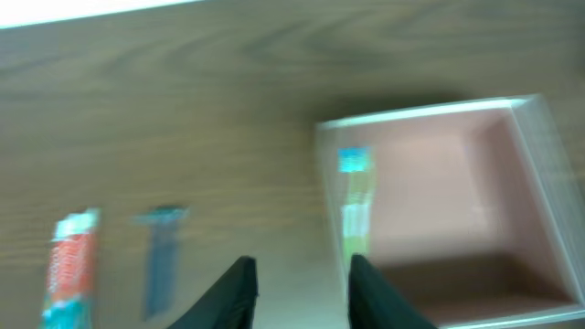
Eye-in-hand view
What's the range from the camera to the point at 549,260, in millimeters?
286 mm

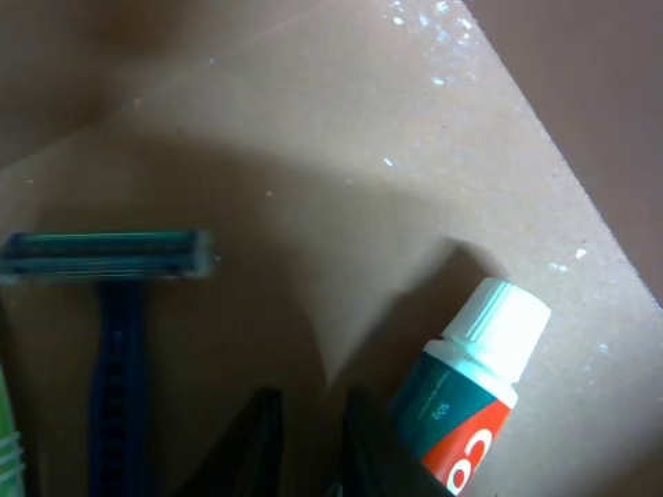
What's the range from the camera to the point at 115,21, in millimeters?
83 mm

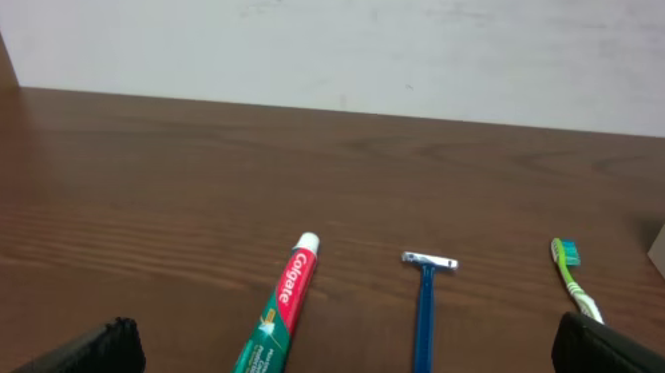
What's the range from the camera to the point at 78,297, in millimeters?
320 mm

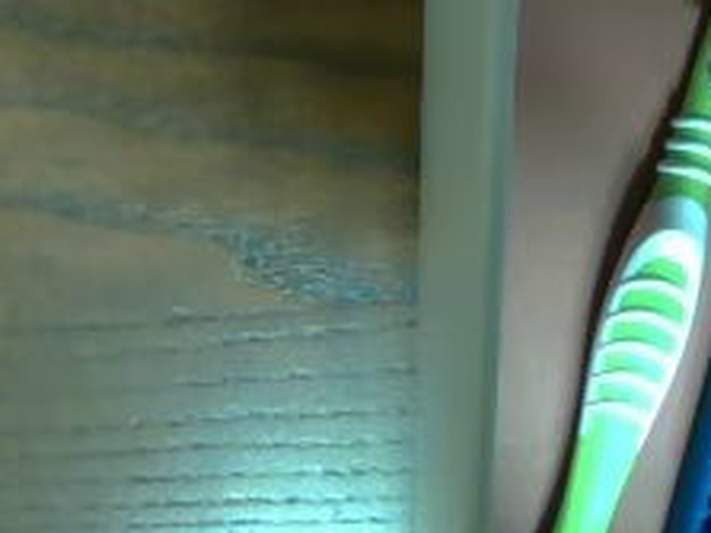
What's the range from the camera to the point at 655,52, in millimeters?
149 mm

